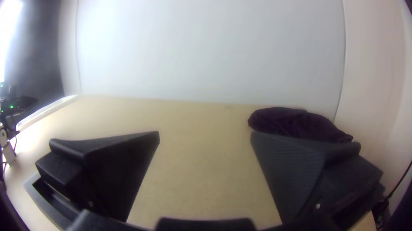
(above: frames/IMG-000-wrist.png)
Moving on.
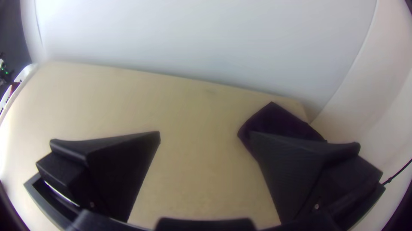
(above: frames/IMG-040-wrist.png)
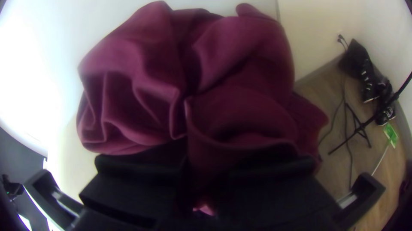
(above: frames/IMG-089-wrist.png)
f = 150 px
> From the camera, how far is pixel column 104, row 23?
approximately 315 mm
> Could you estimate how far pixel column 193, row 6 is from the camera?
approximately 375 mm
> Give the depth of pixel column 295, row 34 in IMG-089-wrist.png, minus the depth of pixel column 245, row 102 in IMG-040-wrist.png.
149 mm
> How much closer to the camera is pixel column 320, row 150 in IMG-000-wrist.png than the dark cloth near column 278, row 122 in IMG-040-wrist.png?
264 mm
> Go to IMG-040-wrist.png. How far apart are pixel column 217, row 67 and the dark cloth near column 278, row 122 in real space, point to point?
approximately 300 mm
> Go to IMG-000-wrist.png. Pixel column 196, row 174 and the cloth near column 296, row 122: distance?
approximately 255 mm
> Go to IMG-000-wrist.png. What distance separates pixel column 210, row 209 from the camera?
approximately 173 mm
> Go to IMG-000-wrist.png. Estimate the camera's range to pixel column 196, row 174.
approximately 244 mm
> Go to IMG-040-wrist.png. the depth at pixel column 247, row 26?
approximately 405 mm
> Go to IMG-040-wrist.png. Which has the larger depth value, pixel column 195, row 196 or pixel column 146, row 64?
pixel column 146, row 64
